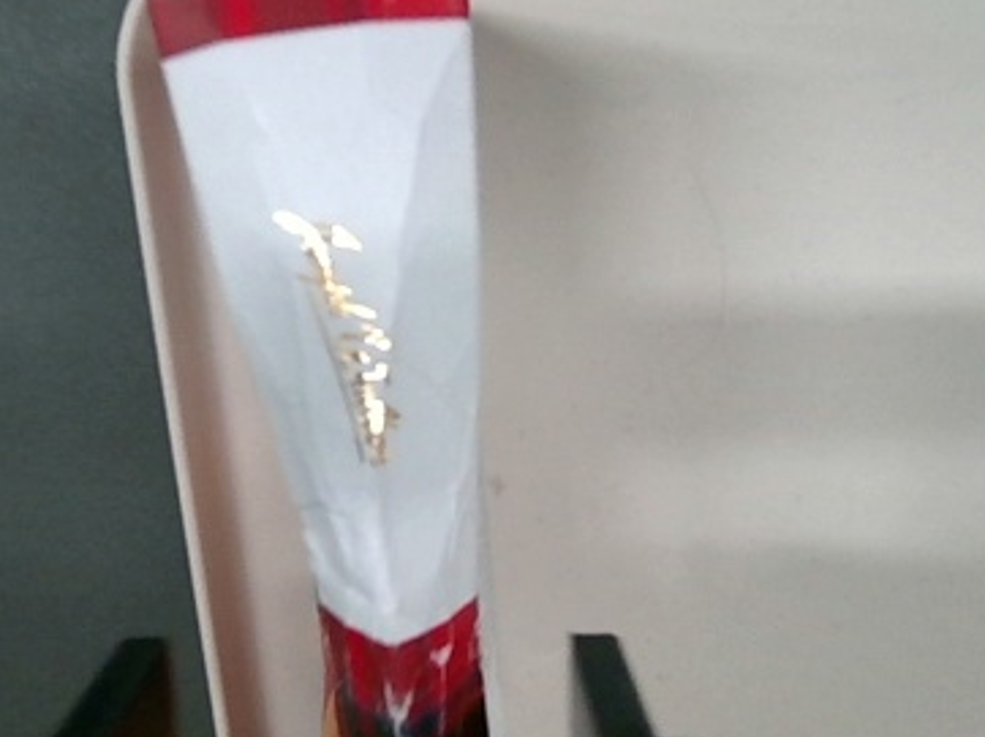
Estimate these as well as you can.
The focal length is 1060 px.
Operator: What forward advance puts the fingertips level with the cream-white tray near (866,373)? Answer in m. Digits only.
Robot: 0.077
Operator: What's the left-right and up-down distance between where the gripper is pointing and the cream-white tray near (866,373)? Answer in m. Digits only. Positive means right and down.
Robot: (0.108, -0.031)
Operator: Give me the fingertip distance to the red cookie box near (338,295). Answer in m. Digits only.
Robot: 0.073
